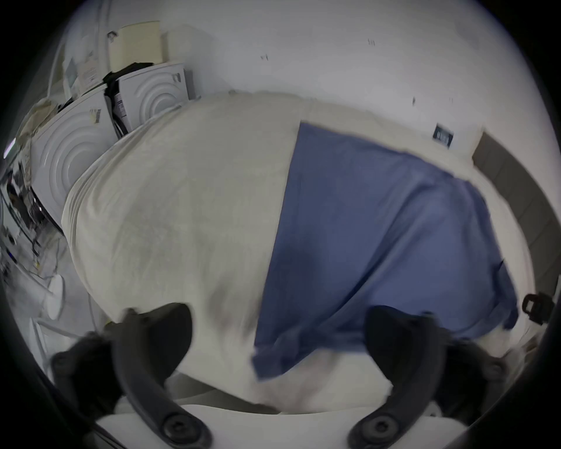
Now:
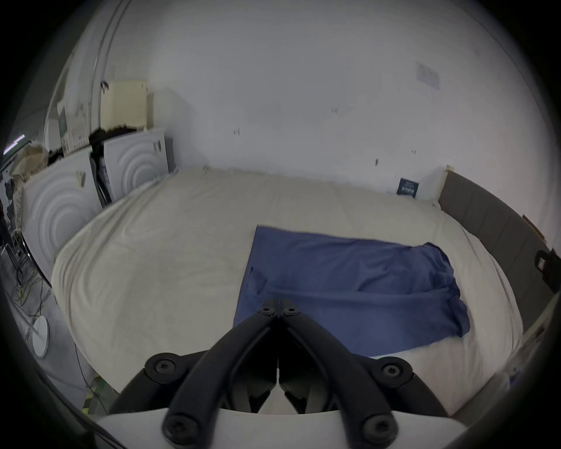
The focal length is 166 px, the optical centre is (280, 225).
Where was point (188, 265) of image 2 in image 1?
[223, 151]
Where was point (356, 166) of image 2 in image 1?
[392, 101]
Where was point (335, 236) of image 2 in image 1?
[382, 145]
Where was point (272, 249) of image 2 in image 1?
[320, 141]
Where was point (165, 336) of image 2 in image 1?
[187, 220]
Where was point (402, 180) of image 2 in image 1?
[438, 126]
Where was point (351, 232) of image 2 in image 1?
[396, 146]
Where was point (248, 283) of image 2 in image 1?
[298, 163]
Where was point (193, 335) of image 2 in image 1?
[227, 214]
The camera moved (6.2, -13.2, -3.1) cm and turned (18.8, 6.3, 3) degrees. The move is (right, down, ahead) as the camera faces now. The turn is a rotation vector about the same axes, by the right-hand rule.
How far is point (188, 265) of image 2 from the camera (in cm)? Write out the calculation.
Match in image 1: (223, 151)
Lens distortion: too large to triangulate
Depth ≈ 34.2 cm
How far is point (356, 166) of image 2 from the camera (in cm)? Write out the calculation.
Match in image 1: (392, 101)
Lens distortion: too large to triangulate
Depth ≈ 100.4 cm
